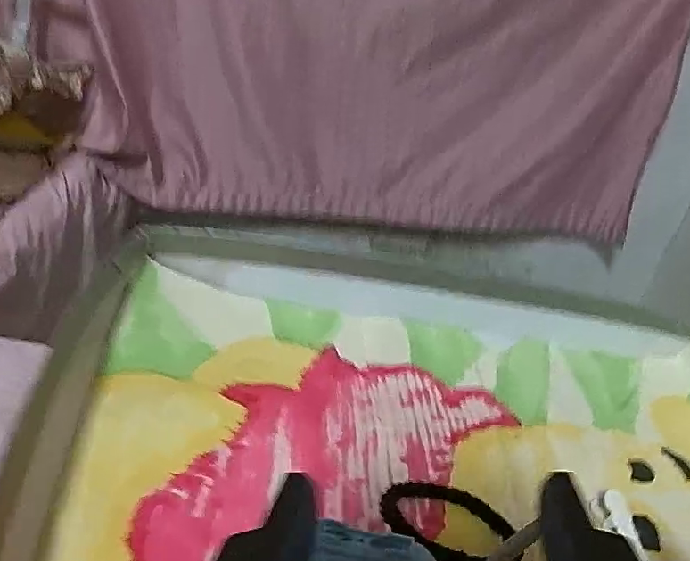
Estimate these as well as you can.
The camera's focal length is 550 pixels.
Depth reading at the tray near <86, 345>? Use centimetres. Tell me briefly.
Roughly 21.4 centimeters from the viewpoint.
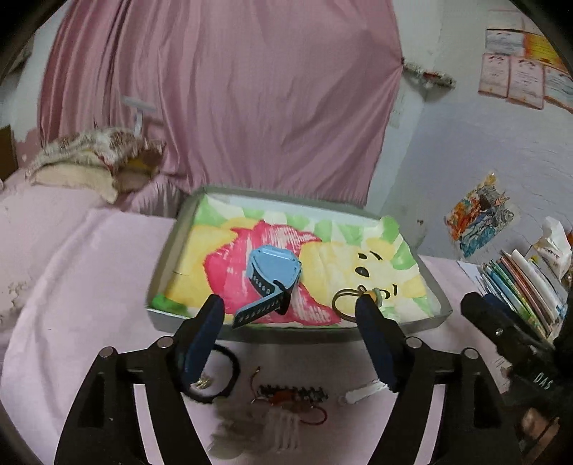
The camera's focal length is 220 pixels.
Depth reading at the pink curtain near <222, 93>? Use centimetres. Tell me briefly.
Roughly 90.6 centimeters from the viewpoint.
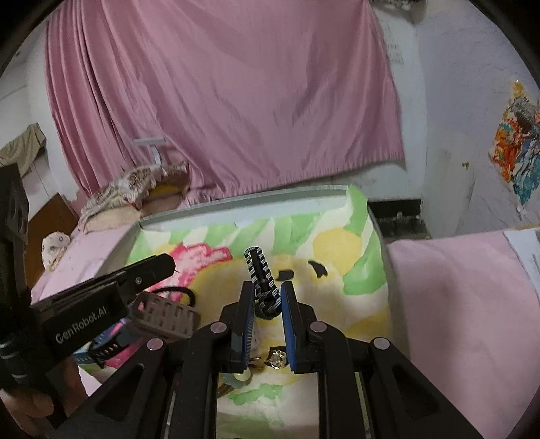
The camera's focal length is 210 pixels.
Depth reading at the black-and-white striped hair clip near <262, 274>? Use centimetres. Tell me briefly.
Roughly 13.9 centimeters from the viewpoint.
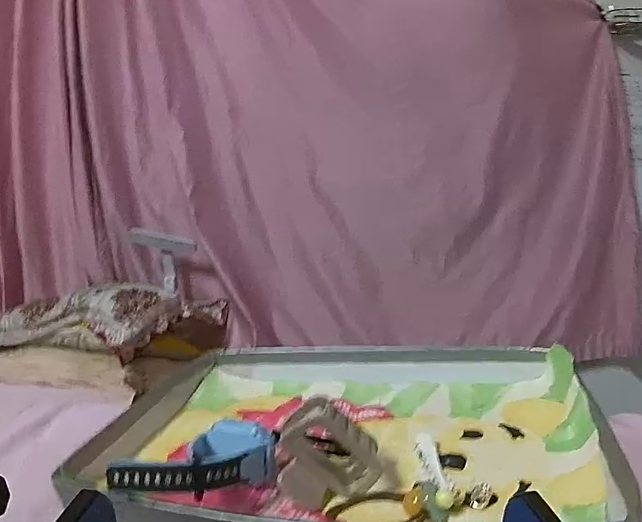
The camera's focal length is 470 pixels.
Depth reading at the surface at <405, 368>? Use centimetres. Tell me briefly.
Roughly 42.0 centimeters from the viewpoint.
